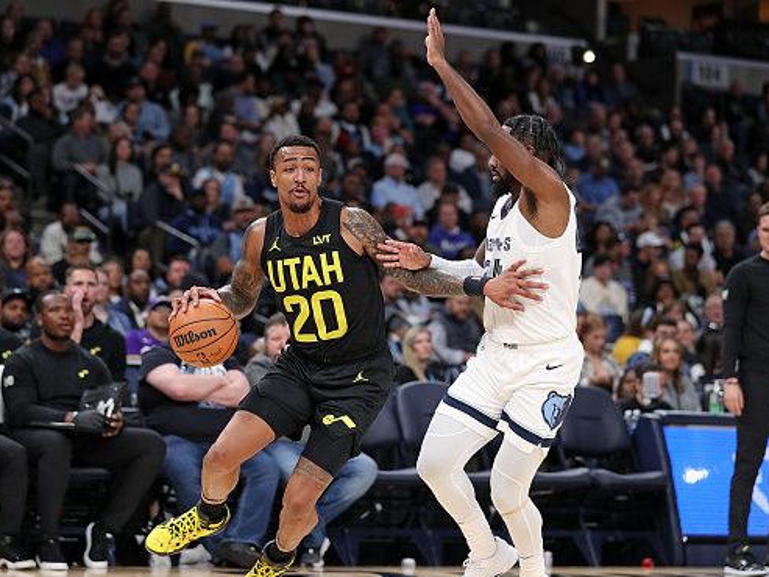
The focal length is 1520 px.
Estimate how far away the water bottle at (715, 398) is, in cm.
1269.5
